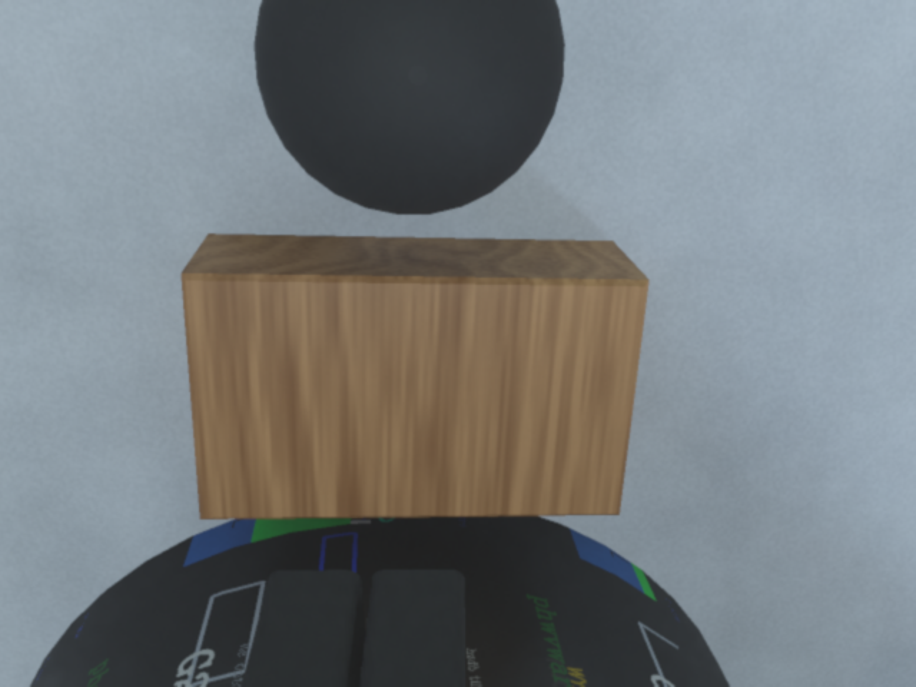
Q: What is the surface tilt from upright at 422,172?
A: about 53 deg
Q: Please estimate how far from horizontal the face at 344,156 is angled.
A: about 39 deg
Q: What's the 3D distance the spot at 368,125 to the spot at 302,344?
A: about 4 centimetres
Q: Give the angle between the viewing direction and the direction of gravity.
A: about 22 deg
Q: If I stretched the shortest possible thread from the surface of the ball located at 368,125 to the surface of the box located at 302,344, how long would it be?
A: about 1 centimetre
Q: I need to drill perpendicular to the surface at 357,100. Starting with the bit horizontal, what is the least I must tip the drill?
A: about 67 deg
